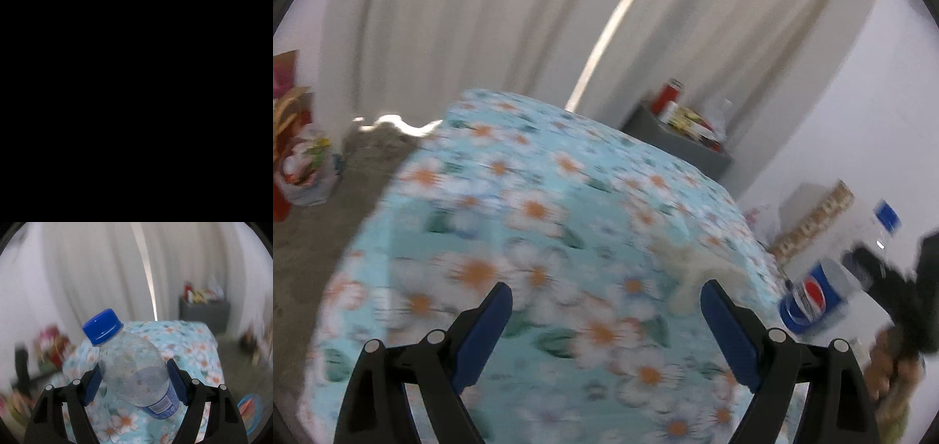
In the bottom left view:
Q1. Width of the blue cap near (x=102, y=326) please.
(A) 0.030 meters (B) 0.059 meters
A1. (A)

Q2. Which is closer: the flowered table near (x=188, y=338), the blue cap near (x=102, y=326)?
(A) the blue cap (B) the flowered table
A2. (A)

